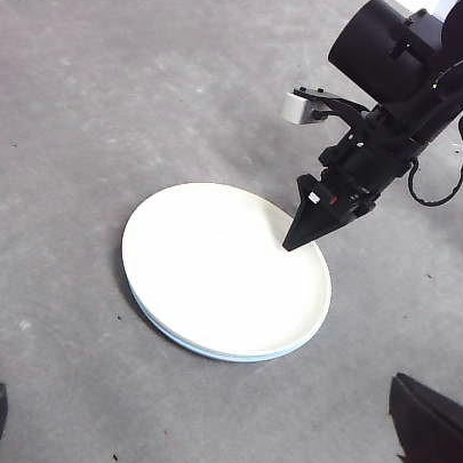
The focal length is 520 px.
Question: Teleop here, how wide is the white plate so I can set the jaws? Tell me briefly.
Answer: About 20.7 centimetres, judging by the image.

